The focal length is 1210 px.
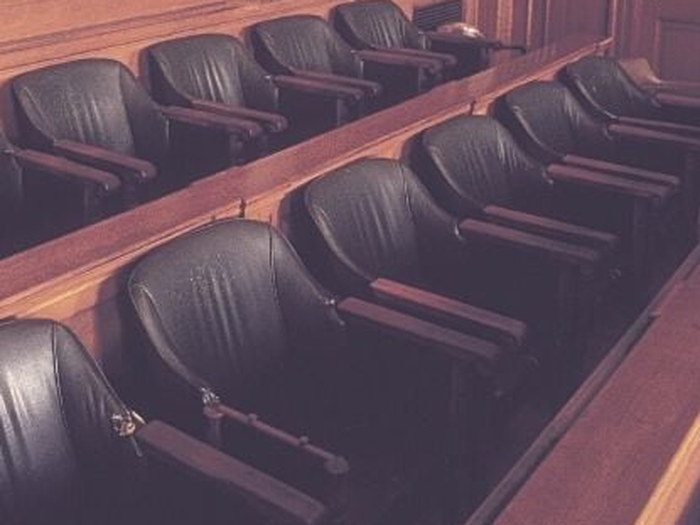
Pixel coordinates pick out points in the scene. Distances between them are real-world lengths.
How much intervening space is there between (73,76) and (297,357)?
1269mm

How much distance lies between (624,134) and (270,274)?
181cm

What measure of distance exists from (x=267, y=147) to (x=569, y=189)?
2.86 ft

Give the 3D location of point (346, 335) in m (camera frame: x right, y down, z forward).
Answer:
(-0.01, 0.13, 2.25)

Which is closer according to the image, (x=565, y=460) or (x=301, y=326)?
(x=565, y=460)

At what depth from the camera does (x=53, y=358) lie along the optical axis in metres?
1.75

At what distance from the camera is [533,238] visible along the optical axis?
264 cm

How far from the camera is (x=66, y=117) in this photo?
3090 mm

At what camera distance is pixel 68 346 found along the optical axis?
1763 millimetres

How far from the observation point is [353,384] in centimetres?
227

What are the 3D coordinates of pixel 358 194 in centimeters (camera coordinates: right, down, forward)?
(2, -14, 253)

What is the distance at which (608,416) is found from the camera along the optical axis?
1.58 m

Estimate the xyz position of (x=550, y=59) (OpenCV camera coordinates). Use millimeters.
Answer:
(652, -658, 3997)

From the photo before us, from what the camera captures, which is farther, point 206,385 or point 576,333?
point 576,333

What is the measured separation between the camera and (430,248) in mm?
2694

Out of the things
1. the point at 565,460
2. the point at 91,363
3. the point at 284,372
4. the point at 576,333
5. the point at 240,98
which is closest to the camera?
the point at 565,460

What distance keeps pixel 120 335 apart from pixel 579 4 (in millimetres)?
4433

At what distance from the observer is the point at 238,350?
2138mm

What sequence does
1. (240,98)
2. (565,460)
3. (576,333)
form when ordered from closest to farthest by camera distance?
(565,460) → (576,333) → (240,98)

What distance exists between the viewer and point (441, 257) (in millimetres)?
2699

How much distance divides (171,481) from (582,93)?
8.24 feet

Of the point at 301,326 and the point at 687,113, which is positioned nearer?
the point at 301,326

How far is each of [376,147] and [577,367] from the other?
2.26 ft
